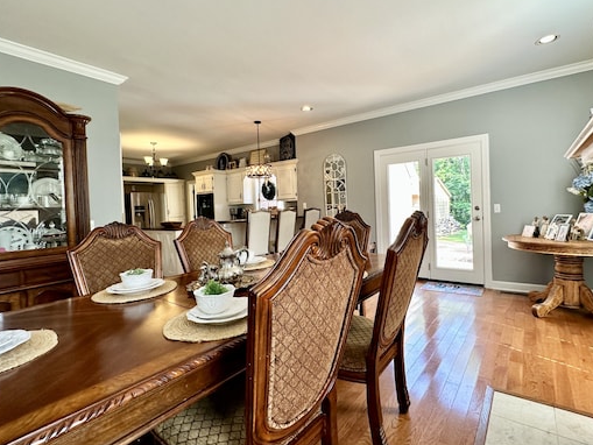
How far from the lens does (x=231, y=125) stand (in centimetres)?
508

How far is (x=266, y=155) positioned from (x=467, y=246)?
405 cm

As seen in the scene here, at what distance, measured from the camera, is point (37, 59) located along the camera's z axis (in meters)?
2.73

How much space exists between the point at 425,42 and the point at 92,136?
316 cm

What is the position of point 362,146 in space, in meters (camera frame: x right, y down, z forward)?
(1.05, -1.19, 4.67)

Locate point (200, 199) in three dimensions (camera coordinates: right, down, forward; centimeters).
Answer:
(-218, -54, 728)

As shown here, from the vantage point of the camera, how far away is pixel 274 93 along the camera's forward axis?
372 cm

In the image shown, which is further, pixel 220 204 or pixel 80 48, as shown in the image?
pixel 220 204

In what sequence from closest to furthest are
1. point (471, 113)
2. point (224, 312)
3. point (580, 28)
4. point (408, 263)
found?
point (224, 312), point (408, 263), point (580, 28), point (471, 113)

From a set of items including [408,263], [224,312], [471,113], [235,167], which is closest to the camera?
[224,312]

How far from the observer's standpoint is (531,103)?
326cm

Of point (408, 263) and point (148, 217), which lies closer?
point (408, 263)

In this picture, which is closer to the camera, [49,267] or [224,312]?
[224,312]

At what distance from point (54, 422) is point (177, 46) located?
2776 mm

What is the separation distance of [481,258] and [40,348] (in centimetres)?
415

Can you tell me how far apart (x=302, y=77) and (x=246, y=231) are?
2233 millimetres

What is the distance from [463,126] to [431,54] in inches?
53.5

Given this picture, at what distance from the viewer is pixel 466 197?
12.5ft

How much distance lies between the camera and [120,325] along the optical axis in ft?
3.69

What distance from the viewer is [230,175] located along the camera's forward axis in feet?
22.6

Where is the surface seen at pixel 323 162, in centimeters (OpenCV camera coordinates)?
(48, -103, 517)

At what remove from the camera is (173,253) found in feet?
13.9

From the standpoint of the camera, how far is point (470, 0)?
1991mm
